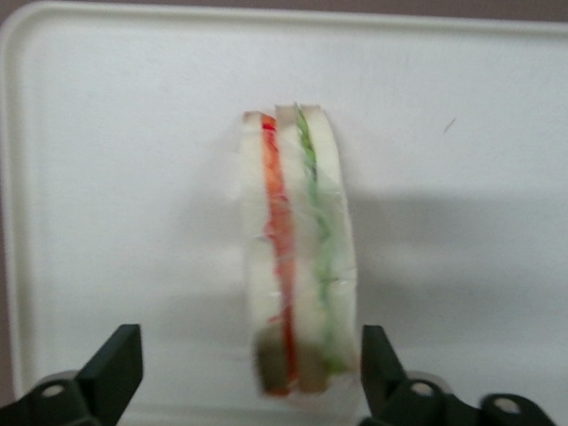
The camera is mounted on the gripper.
At what distance from the camera does the surface at (520,305) appear? [cm] Roughly is fine. Number only.
26

At what distance from the camera does the sandwich near (294,250) appear? [cm] Roughly is fine. Number only.
15

At what distance from the camera does the surface at (189,13) appear? [cm] Roughly is fine. Number only.
24

At what distance from the camera does the surface at (24,345) appear? [cm] Roughly is fine. Number only.
27

At what distance from the camera does the surface at (76,226) appear? [cm] Roughly is fine. Number only.
26

At what distance from the camera does the surface at (471,350) appear? [cm] Roughly is fine. Number only.
27

